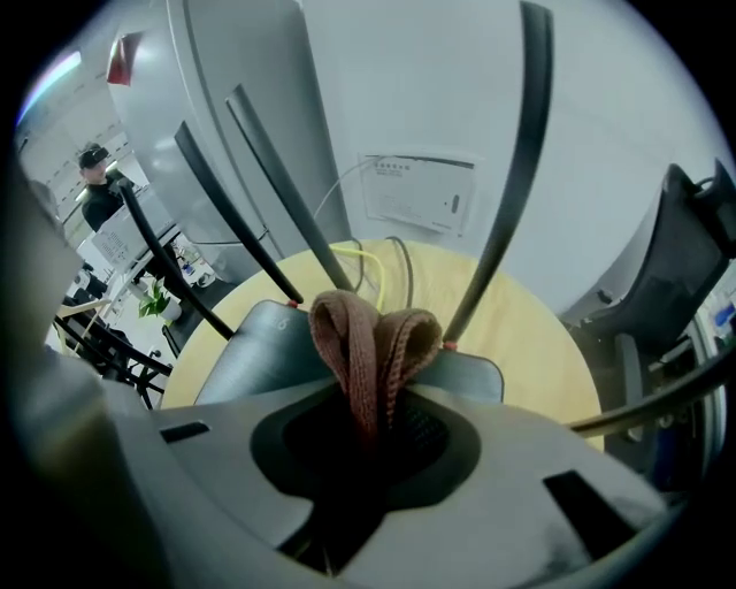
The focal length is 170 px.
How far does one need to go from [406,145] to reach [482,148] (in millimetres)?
181

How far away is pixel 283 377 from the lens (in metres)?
0.123

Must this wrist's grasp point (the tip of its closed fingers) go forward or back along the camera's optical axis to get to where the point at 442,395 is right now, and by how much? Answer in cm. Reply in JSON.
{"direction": "back", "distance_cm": 3.3}

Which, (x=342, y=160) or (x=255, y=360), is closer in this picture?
(x=255, y=360)

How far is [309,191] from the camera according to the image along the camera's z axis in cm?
59.1

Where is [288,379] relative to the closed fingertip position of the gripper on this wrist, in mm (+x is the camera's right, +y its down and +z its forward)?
(-58, 18, 16)

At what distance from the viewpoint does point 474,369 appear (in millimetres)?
116

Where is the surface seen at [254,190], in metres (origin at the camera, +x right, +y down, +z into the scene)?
(-0.296, -0.260, 0.363)

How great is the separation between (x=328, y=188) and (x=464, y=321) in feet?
2.631

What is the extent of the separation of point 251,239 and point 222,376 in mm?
131

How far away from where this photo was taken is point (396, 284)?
0.228 metres

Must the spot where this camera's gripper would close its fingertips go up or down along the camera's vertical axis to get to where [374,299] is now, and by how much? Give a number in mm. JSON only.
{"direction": "up", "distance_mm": 42}

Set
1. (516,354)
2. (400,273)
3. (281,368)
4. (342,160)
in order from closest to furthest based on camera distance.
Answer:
(281,368) → (516,354) → (400,273) → (342,160)

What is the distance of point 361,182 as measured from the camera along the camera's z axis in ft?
1.597

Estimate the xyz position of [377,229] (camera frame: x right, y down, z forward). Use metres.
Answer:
(0.032, -0.221, 0.603)

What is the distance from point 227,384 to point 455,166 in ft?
1.776

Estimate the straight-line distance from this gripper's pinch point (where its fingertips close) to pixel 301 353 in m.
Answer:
0.057

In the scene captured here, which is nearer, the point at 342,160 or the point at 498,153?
the point at 498,153

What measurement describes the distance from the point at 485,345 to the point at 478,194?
38.5 cm

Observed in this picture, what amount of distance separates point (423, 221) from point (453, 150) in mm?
207

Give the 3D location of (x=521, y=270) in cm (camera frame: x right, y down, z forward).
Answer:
(47.9, -6.2, 43.6)

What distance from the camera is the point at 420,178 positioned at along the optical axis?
38.8cm

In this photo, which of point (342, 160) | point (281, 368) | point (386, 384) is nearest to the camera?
point (386, 384)

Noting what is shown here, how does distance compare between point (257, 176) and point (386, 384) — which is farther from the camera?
point (257, 176)

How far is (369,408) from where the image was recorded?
0.077 metres

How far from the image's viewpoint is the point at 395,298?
21.5 cm

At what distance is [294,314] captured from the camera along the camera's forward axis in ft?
0.523
